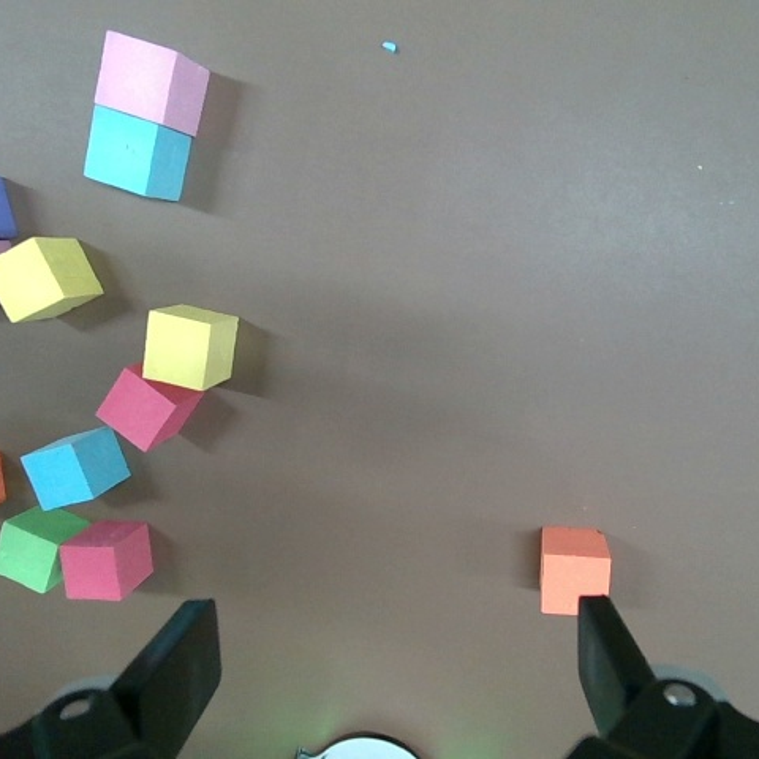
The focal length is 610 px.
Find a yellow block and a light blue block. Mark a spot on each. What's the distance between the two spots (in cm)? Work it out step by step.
Yellow block: pixel (188, 340), depth ≈ 54.6 cm
Light blue block: pixel (139, 157), depth ≈ 51.7 cm
Difference in the image plane ≈ 15.7 cm
Depth difference = 54.6 - 51.7 = 2.9 cm
Total distance = sqrt(difference in the image plane^2 + depth difference^2) = sqrt(15.7^2 + 2.9^2) = 16.0 cm
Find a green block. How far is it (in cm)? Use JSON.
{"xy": [27, 557], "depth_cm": 61.1}
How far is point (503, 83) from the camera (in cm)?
52.8
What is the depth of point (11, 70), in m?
0.574
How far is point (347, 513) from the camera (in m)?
0.629
